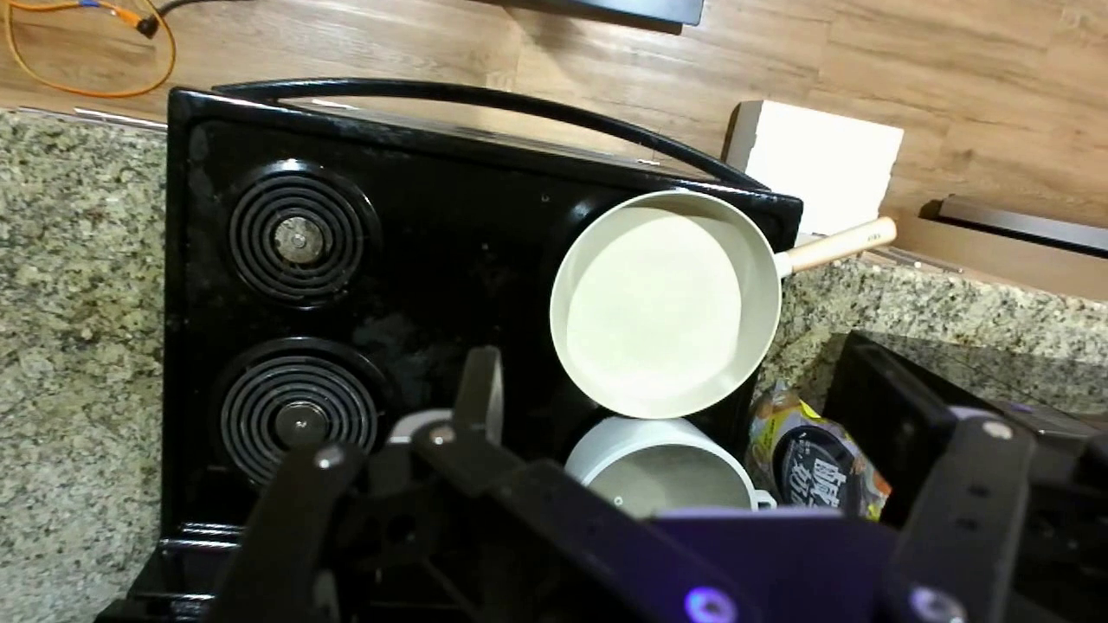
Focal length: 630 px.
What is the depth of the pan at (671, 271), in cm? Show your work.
Physical span ≈ 24.9 cm
Edges: (634, 198), (771, 341)
Span in the image = sqrt((771 - 634)^2 + (341 - 198)^2) = 198 px
Depth = focal length * physical span / span in the image = 630 * 24.9 / 198 = 79.2 cm
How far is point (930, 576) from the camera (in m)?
0.074
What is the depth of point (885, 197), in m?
1.814
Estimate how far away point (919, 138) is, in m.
1.784
